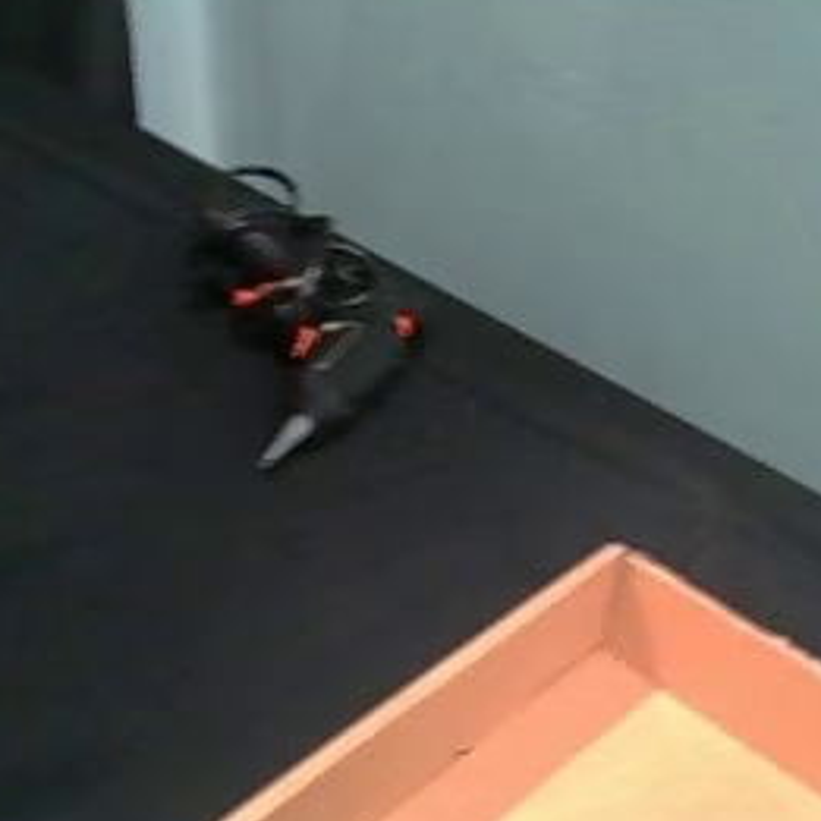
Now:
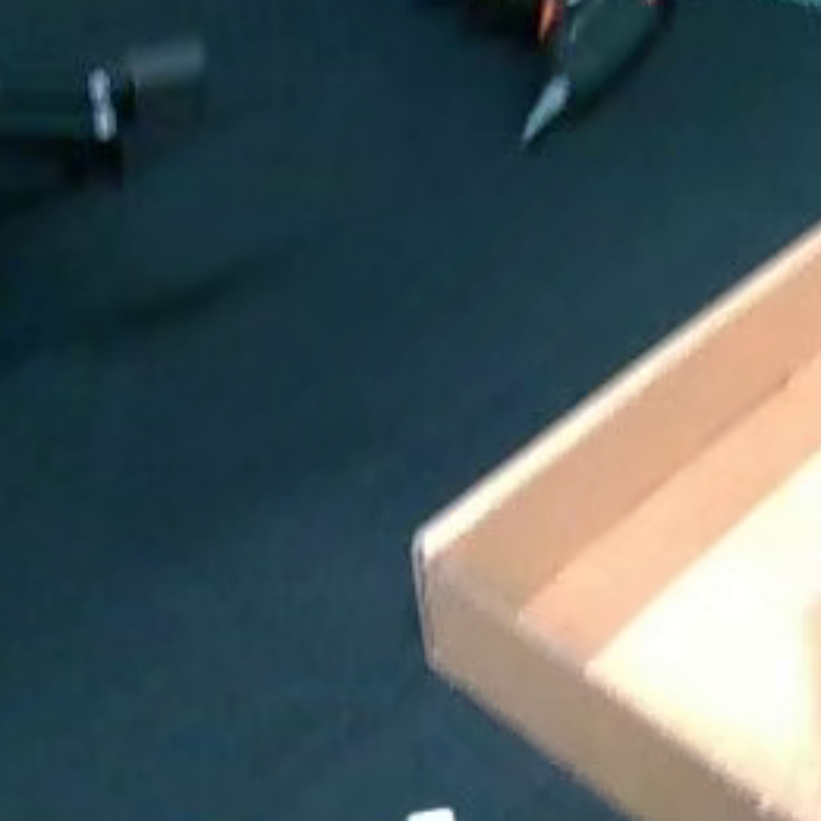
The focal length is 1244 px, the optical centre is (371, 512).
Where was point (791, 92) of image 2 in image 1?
[516, 442]
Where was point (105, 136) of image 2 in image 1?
out of view
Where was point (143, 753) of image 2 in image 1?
out of view
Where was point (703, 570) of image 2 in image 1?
out of view
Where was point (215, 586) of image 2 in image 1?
out of view
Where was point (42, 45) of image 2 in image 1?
out of view
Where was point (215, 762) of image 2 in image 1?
out of view
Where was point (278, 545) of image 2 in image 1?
out of view
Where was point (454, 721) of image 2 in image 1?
out of view
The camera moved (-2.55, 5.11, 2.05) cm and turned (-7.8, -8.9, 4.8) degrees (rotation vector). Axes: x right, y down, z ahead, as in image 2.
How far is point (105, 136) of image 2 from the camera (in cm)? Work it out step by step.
In image 1: out of view, so can't triangulate
Depth ≈ 28.5 cm
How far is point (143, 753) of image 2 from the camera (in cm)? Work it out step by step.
In image 1: out of view, so can't triangulate
Depth ≈ 27.3 cm
